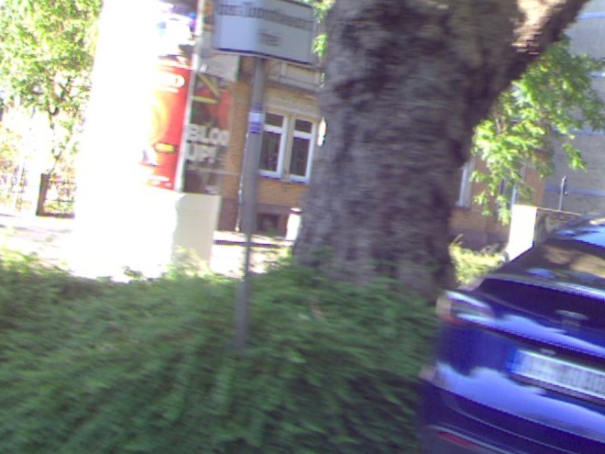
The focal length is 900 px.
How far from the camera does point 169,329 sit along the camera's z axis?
5192 mm

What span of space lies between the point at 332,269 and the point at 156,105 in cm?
406

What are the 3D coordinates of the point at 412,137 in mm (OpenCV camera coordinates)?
(773, -607, 6382)

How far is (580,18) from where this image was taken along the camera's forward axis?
279 inches

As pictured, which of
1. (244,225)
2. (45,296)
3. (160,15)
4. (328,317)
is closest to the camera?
(328,317)

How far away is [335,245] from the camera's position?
6.39 metres

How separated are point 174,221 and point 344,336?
186 inches

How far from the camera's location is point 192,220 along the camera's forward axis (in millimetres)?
9977

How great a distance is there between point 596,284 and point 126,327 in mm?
3107

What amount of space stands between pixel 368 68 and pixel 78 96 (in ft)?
63.3

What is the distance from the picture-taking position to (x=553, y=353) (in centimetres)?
361

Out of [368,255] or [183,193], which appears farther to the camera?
[183,193]

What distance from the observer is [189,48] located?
9.76 meters

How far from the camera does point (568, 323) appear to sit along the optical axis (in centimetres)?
357

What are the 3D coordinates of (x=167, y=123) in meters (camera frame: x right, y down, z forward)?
(-1.31, -1.01, 9.74)

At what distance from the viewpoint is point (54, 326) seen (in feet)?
20.4

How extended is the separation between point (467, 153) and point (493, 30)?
916 millimetres

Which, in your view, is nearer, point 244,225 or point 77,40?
point 77,40

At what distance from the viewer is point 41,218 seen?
24676 mm

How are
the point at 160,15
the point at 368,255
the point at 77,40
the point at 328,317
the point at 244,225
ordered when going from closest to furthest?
the point at 328,317 < the point at 368,255 < the point at 160,15 < the point at 77,40 < the point at 244,225

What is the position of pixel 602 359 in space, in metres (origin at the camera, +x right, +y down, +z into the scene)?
(1.17, 0.50, 3.42)

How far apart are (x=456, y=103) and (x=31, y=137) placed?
24.4 meters

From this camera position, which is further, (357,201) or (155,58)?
(155,58)
